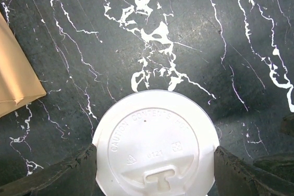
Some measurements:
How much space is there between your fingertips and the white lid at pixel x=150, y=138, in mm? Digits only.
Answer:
10
